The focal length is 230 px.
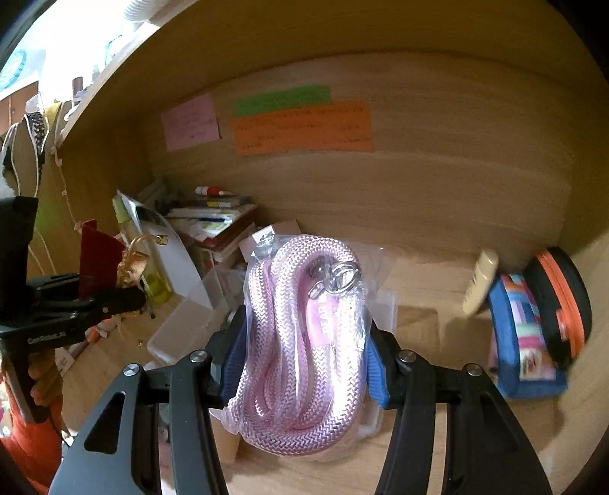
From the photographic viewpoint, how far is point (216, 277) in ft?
1.086

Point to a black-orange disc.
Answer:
[563,304]

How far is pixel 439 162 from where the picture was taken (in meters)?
0.238

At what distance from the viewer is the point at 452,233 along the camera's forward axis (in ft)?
0.911

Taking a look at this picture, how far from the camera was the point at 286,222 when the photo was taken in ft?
1.146

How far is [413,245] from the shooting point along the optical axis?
0.313m

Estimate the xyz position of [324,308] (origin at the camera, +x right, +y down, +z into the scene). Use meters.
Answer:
(0.012, 0.028, 0.115)

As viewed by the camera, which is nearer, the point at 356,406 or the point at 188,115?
the point at 356,406

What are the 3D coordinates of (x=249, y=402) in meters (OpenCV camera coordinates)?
(-0.023, 0.065, 0.086)

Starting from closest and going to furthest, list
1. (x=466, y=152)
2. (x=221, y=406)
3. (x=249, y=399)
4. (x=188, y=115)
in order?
(x=221, y=406) → (x=249, y=399) → (x=466, y=152) → (x=188, y=115)

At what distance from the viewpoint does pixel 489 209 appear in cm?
23.4

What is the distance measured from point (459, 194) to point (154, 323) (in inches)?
20.26

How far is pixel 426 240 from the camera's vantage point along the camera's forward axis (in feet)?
0.986

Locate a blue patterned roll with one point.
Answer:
(525, 338)

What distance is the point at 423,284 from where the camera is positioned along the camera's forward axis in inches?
13.31

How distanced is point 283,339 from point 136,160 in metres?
0.506

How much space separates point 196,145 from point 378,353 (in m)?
0.419

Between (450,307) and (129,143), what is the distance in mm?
672

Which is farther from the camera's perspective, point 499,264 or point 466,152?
point 499,264
